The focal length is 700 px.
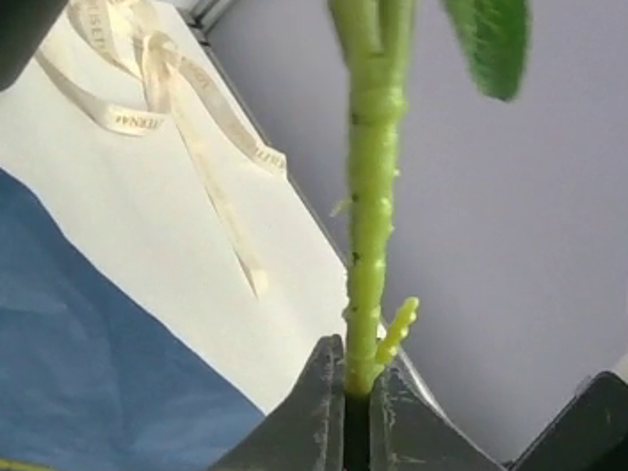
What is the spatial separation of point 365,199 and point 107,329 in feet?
1.526

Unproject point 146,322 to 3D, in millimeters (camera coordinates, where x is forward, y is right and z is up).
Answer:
(550, -129, -68)

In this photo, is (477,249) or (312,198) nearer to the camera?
(477,249)

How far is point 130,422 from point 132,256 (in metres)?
0.156

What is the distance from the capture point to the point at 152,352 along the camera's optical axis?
0.537m

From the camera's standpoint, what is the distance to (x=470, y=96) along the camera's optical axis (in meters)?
0.831

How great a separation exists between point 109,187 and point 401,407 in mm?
563

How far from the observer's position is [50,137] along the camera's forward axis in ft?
2.006

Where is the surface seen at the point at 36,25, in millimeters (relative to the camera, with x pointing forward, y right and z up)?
(553, -210, 159)

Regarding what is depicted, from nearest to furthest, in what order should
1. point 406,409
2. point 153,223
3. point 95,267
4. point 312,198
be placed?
point 406,409 → point 95,267 → point 153,223 → point 312,198

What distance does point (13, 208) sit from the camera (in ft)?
1.728

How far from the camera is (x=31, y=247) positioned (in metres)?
0.518

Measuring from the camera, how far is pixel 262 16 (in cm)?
95.7

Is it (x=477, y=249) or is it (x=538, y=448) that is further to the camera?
(x=477, y=249)

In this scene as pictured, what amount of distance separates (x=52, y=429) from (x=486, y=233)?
55.7 cm

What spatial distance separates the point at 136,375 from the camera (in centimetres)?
51.8

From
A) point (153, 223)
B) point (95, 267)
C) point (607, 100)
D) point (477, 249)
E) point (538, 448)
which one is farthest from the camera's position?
point (477, 249)

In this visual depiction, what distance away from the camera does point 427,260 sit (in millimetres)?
879

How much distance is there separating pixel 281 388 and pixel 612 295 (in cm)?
40.6

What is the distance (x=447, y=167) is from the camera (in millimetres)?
854

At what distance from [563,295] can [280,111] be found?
445 millimetres

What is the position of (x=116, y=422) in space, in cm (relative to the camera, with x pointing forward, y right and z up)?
(48.5, -13.6, -12.9)

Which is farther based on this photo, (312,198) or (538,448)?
(312,198)
